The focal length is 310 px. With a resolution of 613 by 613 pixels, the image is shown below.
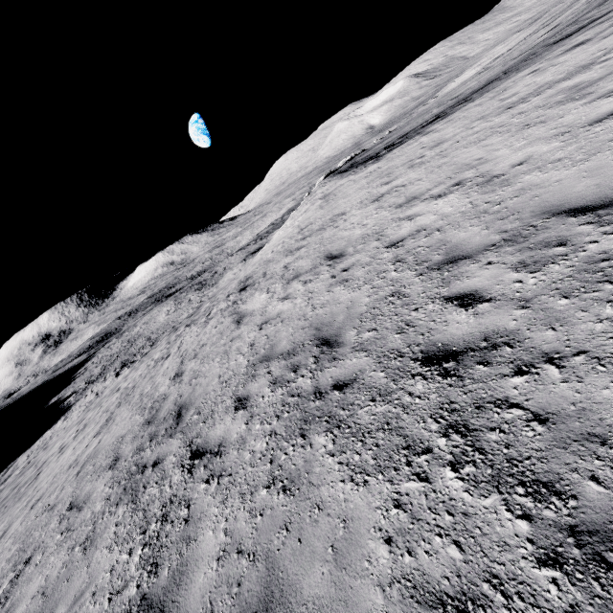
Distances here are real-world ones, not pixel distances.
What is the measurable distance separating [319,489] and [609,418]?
7.93ft

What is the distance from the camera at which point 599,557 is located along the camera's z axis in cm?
164

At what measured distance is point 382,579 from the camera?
214 centimetres

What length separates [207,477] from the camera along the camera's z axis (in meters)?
4.40

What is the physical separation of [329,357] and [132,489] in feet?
14.2

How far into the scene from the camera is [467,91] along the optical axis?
18.3 metres

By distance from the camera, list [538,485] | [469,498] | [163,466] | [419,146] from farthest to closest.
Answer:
[419,146] > [163,466] > [469,498] > [538,485]

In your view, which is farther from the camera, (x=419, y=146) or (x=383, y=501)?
(x=419, y=146)

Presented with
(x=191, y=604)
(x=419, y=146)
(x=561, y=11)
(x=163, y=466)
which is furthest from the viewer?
(x=561, y=11)

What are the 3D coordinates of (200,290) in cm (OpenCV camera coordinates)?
(-1912, -286, 5538)

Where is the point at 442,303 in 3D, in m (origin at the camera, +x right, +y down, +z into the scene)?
(1.91, -0.05, 4.33)

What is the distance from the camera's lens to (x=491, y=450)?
2395mm

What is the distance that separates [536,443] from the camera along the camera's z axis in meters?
2.24

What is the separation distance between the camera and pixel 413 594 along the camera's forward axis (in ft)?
6.50

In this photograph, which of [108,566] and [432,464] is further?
[108,566]

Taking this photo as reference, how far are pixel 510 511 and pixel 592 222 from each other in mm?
3613

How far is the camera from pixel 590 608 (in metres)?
1.53

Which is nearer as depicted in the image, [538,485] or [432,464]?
[538,485]

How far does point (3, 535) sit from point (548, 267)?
1371cm

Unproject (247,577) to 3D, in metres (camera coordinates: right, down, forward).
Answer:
(-0.53, 2.45, 2.77)

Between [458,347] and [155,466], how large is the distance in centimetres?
563

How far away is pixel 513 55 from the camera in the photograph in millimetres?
18969

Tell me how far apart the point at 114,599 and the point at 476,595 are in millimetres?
4098
